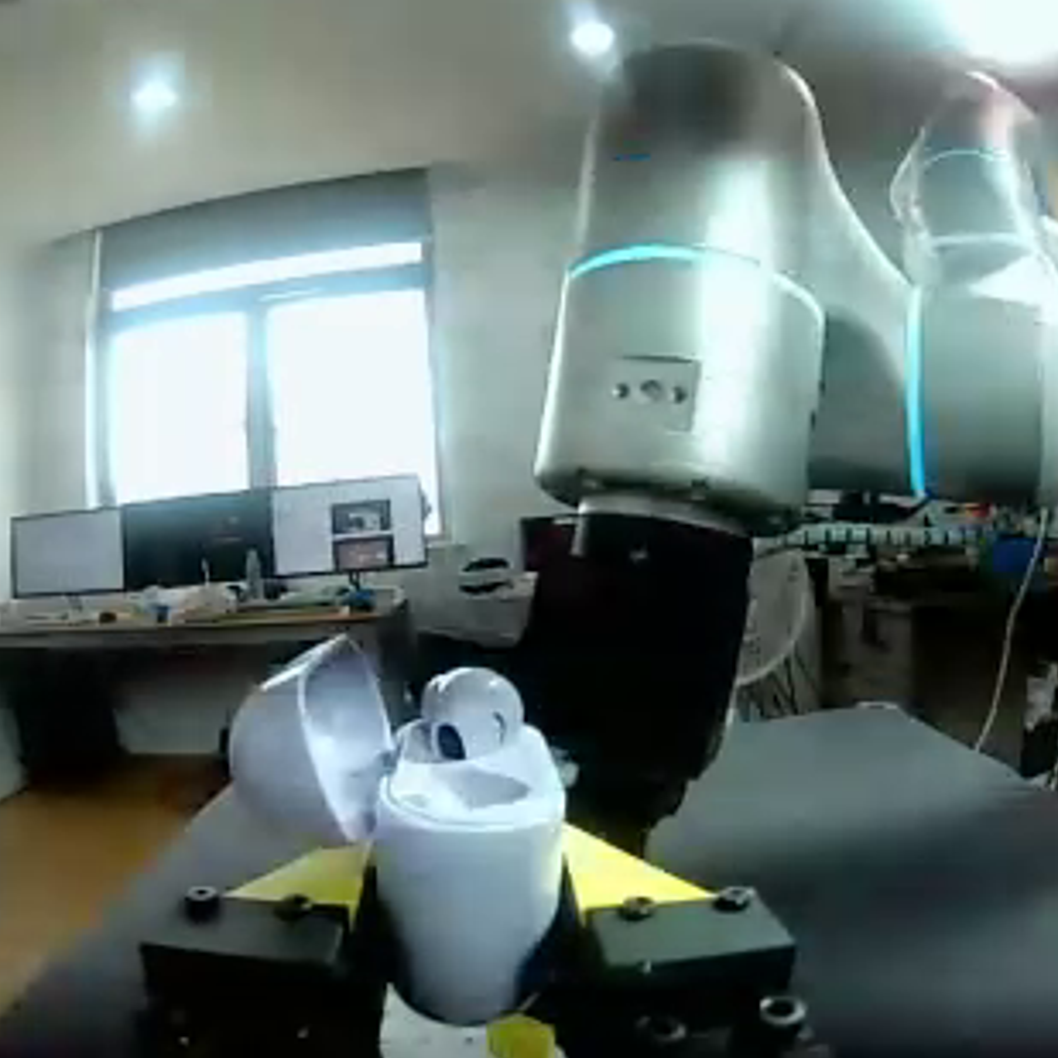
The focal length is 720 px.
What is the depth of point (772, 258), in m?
0.21
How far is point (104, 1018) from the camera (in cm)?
27.4
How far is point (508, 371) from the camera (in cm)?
280.7
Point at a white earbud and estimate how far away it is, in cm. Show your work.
Location: (474, 707)
Edge pixels: (422, 713), (522, 713)
Apparent span = 522 − 422 = 100 px
Actual span ≈ 1.5 cm
Distance from the camera = focal length × actual span / apparent span = 720 × 1.5 / 100 = 10.8 cm
